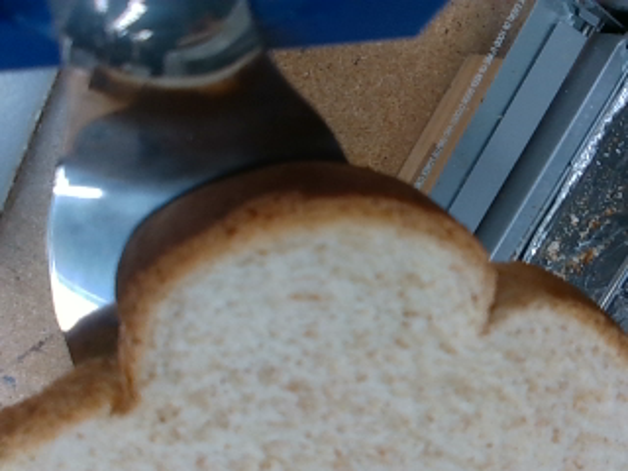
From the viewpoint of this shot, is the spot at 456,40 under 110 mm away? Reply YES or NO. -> NO
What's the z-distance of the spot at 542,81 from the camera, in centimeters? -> 21.6 cm
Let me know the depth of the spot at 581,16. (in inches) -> 8.3 in
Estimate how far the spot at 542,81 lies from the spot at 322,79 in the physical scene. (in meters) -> 0.095 m
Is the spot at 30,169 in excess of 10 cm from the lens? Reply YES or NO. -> YES
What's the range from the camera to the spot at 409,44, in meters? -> 0.271 m
